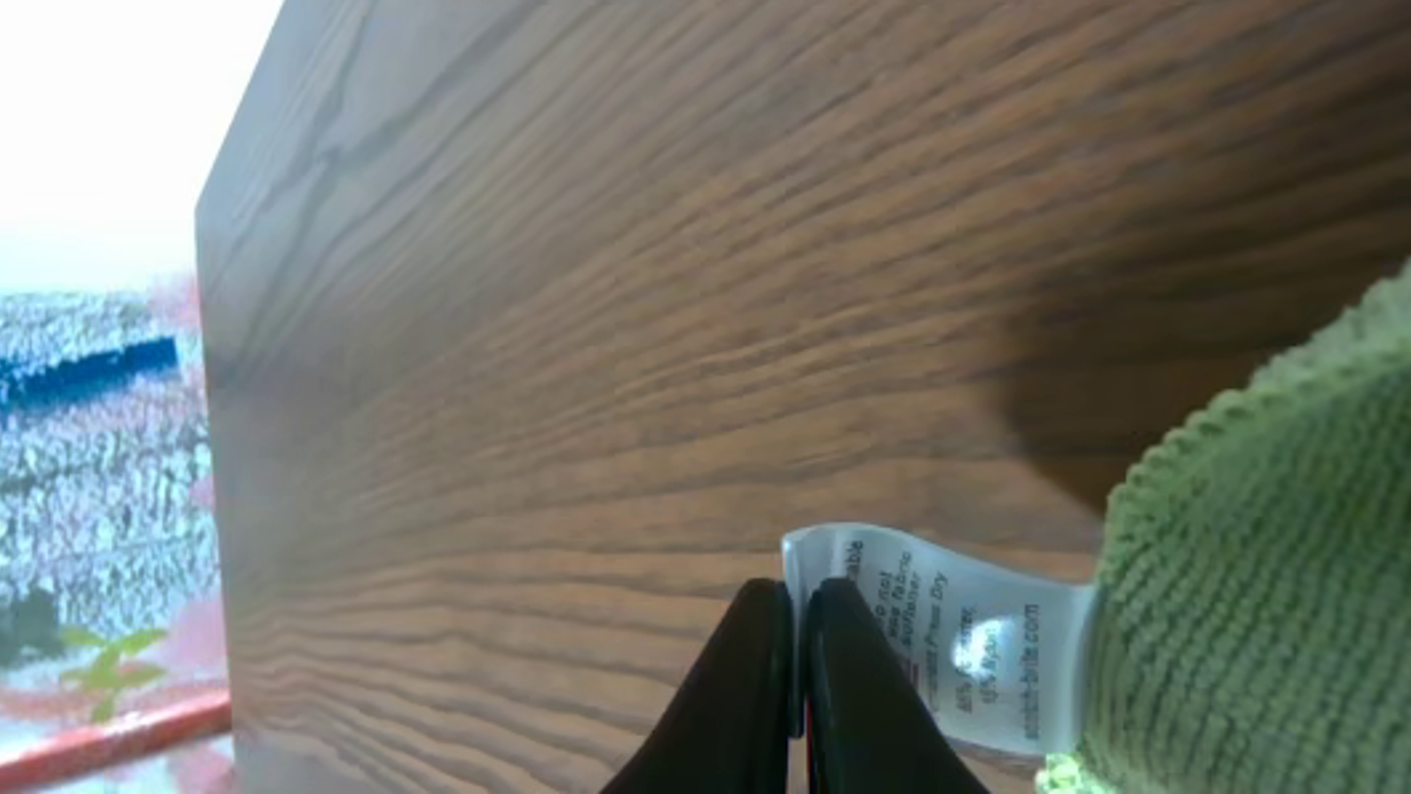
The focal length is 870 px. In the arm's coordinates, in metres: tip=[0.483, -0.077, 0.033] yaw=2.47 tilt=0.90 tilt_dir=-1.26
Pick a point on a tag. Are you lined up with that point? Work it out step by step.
Tag: at (989, 624)
Where the gripper would land if lowered vertically: (909, 581)
Offset right in the picture ≈ 0.009 m
Offset up in the picture ≈ -0.005 m
Picture right, in the arm's axes = (cos(yaw), sin(yaw)) = (cos(2.47), sin(2.47)) = (-0.783, 0.622)
Picture up, in the arm's axes = (-sin(yaw), cos(yaw)) = (-0.622, -0.783)
Move = offset right × picture right + offset up × picture up = 0.009 × (-0.783, 0.622) + (-0.005) × (-0.622, -0.783) = (-0.004, 0.010) m
Goal = tip + move = (0.483, -0.077) + (-0.004, 0.010) = (0.479, -0.067) m
Length of the move = √((-0.004)² + 0.010²) = 0.011 m
Lined up (within 0.02 m)? 0.011 < 0.02, so yes
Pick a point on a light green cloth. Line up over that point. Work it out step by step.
Light green cloth: at (1367, 632)
Where the gripper would land if lowered vertically: (909, 581)
Offset right in the picture ≈ 0.047 m
Offset up in the picture ≈ 0.003 m
Picture right, in the arm's axes = (cos(yaw), sin(yaw)) = (cos(2.47), sin(2.47)) = (-0.783, 0.622)
Picture up, in the arm's axes = (-sin(yaw), cos(yaw)) = (-0.622, -0.783)
Move = offset right × picture right + offset up × picture up = 0.047 × (-0.783, 0.622) + 0.003 × (-0.622, -0.783) = (-0.039, 0.027) m
Goal = tip + move = (0.483, -0.077) + (-0.039, 0.027) = (0.444, -0.050) m
Length of the move = √((-0.039)² + 0.027²) = 0.047 m
Lined up before the move (within 0.02 m)? 0.047 ≥ 0.02, so no
